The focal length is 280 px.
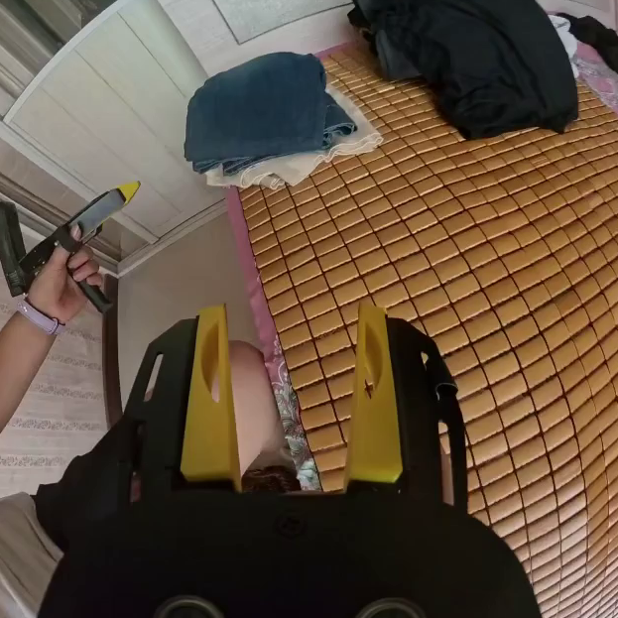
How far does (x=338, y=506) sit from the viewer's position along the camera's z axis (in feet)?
0.156

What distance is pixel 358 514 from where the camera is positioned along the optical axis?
0.150ft

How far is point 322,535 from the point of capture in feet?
0.139

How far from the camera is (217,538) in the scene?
4.1 centimetres

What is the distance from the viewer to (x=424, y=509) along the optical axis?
4.6 cm

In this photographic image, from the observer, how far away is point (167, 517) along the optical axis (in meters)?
0.042

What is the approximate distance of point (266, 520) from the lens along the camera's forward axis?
0.146 feet

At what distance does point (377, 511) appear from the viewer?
46 millimetres

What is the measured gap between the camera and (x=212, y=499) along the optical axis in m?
0.047
